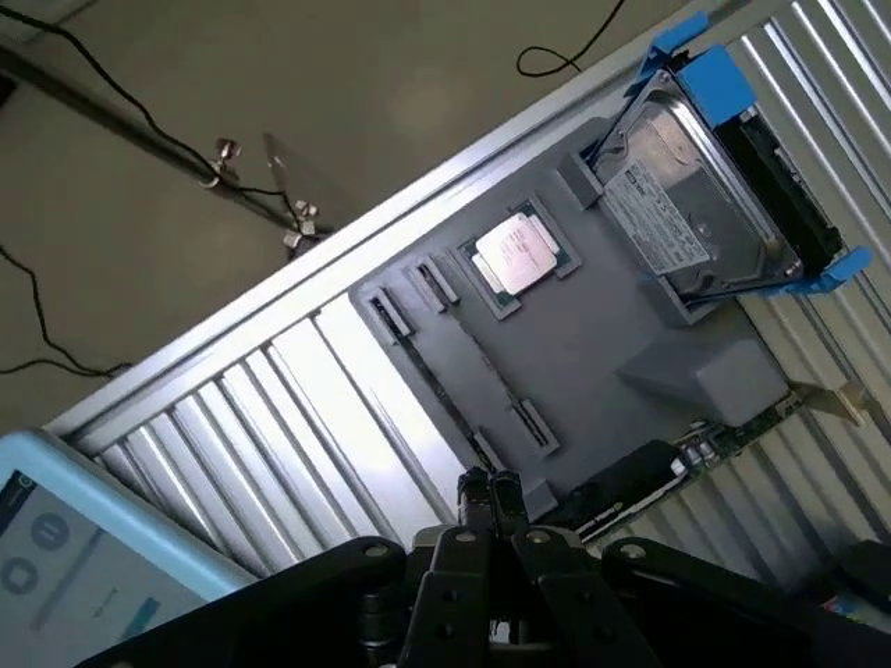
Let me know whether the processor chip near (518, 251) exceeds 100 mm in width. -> no
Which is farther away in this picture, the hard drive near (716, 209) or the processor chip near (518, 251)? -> the processor chip
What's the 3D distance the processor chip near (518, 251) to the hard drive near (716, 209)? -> 133 mm
